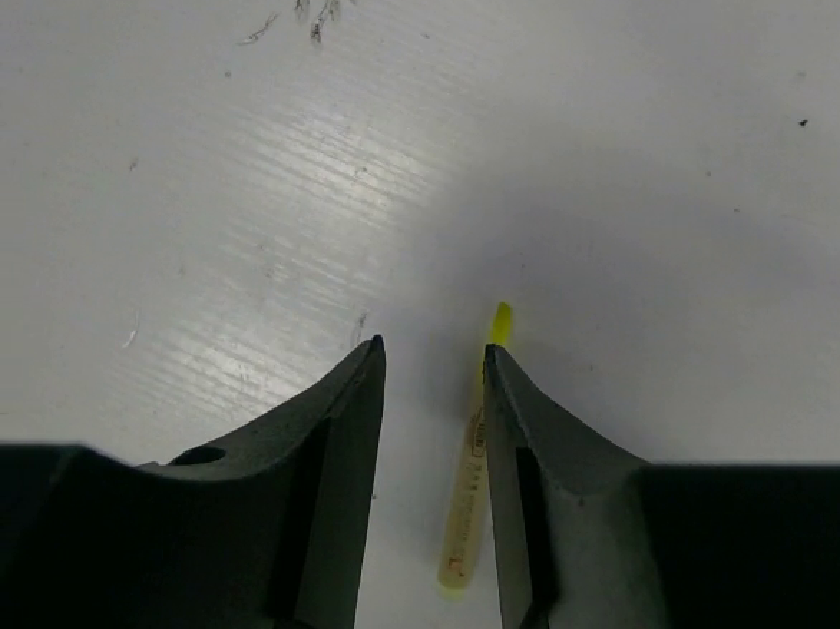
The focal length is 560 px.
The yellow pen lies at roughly 20 centimetres from the camera.
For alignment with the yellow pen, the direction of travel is right.
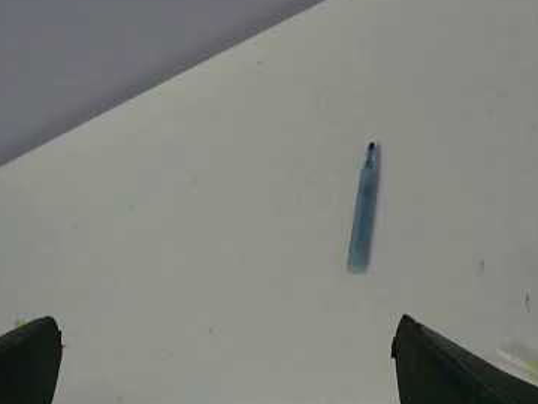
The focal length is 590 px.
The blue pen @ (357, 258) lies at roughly 42 centimetres from the camera.
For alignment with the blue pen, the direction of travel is right.
